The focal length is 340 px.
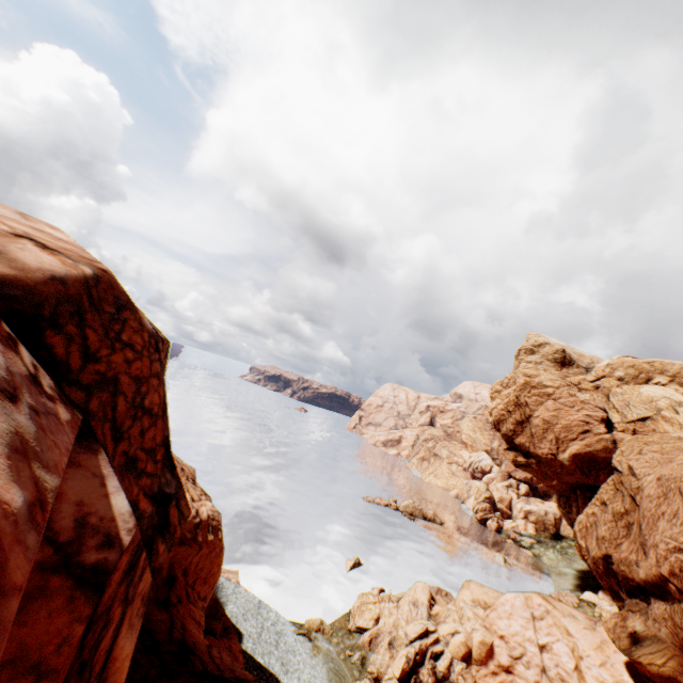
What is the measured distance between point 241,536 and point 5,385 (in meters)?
48.5

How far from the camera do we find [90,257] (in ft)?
22.2

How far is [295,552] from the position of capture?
43.8 meters

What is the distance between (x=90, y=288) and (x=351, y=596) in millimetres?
44270

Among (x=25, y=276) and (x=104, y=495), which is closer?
(x=104, y=495)

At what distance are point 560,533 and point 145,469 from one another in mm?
96557

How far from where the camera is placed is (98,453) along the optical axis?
14.8ft

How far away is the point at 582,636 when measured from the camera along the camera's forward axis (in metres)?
24.4

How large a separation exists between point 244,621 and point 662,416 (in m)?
56.3

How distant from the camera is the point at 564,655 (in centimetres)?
2456

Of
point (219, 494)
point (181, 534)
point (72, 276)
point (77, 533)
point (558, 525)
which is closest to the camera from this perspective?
point (77, 533)

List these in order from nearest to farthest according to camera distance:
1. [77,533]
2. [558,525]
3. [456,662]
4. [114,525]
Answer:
[77,533] → [114,525] → [456,662] → [558,525]

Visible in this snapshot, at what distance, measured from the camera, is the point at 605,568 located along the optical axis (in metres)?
23.4

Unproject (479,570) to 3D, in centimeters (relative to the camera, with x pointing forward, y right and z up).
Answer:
(5512, 2231, -3695)

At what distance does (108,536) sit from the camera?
12.5 ft

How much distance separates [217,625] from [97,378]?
2554cm

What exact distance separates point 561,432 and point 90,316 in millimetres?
58671

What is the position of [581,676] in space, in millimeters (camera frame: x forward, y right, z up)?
(23203, 16278, -22732)

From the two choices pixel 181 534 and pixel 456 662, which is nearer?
pixel 181 534

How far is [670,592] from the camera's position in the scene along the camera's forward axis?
58.5 ft

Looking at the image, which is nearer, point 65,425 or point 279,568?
point 65,425

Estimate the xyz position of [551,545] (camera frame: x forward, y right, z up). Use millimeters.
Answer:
(71938, 44174, -43050)

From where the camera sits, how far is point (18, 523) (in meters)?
2.00
